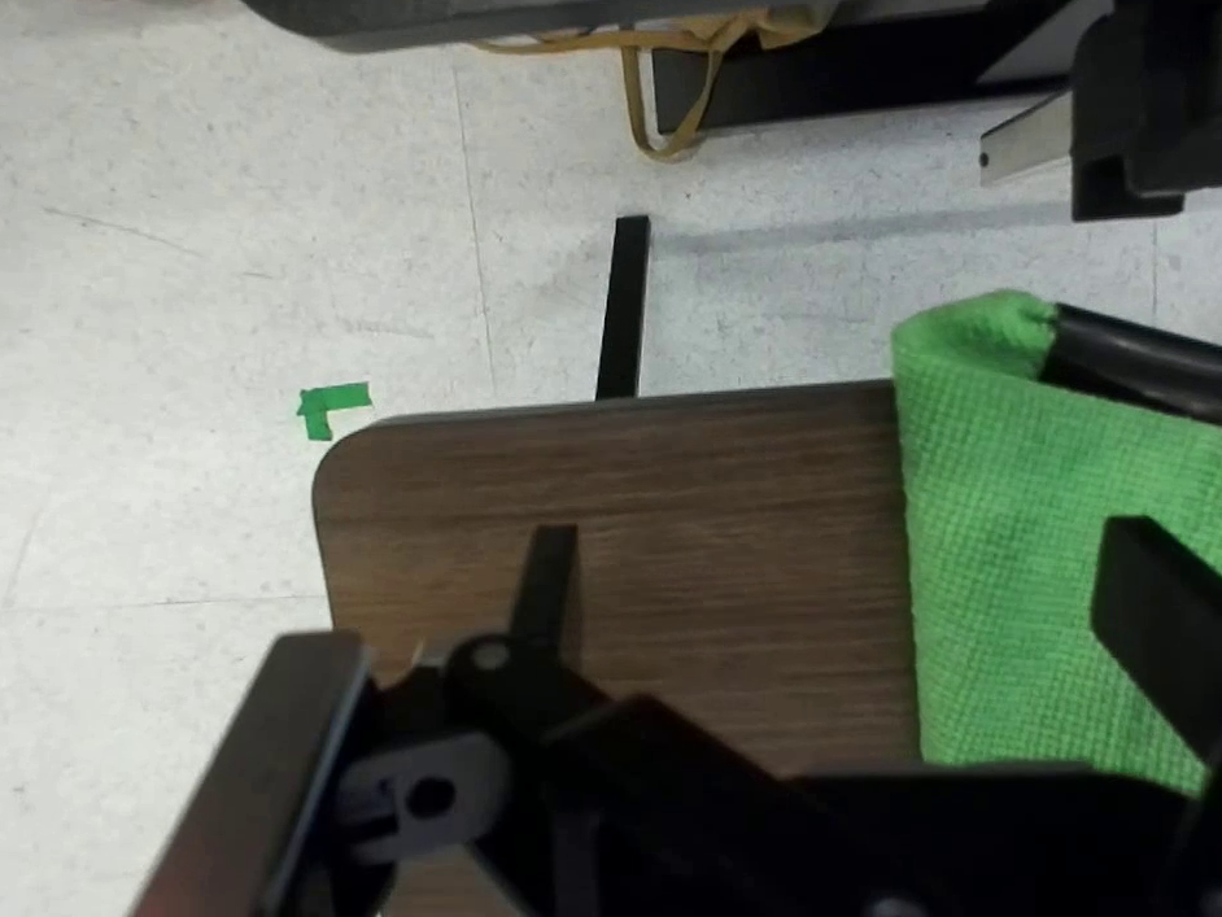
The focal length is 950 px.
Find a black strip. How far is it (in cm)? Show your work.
Location: (1117, 361)
Opposite edges: (1173, 414), (1193, 340)
Size in pixels = sqrt((1193 - 1173)**2 + (414 - 340)**2) = 77 px
Physical size ~ 1.4 cm
Depth = focal length * physical size / size in pixels = 950 * 1.4 / 77 = 17.3 cm
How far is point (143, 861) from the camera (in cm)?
108.7
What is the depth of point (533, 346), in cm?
91.6
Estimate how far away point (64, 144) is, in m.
0.915
